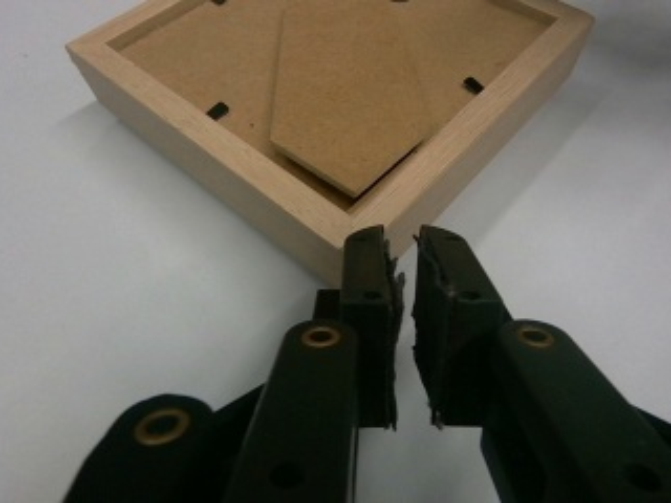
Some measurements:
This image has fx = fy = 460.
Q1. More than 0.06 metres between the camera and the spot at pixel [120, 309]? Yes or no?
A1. yes

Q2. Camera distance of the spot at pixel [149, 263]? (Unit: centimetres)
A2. 14.0 centimetres

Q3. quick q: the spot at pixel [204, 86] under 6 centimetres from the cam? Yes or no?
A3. no

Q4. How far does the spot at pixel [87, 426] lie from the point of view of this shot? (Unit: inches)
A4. 4.6 inches

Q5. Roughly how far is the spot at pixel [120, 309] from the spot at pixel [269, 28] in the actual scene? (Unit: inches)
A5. 4.0 inches

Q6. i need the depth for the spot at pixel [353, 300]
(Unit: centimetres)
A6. 7.2 centimetres

